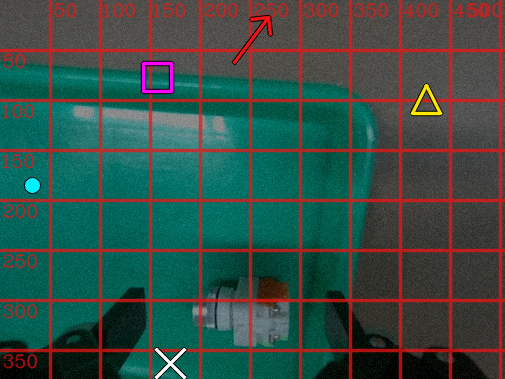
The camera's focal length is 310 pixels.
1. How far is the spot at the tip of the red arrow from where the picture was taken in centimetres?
18.6 cm
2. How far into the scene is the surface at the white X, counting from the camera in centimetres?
24.3 cm
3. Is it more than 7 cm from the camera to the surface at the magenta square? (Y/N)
Y
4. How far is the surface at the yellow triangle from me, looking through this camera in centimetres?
18.8 cm
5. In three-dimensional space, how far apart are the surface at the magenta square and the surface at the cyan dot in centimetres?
13.3 cm
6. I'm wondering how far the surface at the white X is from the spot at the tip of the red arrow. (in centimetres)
26.1 cm
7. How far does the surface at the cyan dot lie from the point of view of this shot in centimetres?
22.1 cm
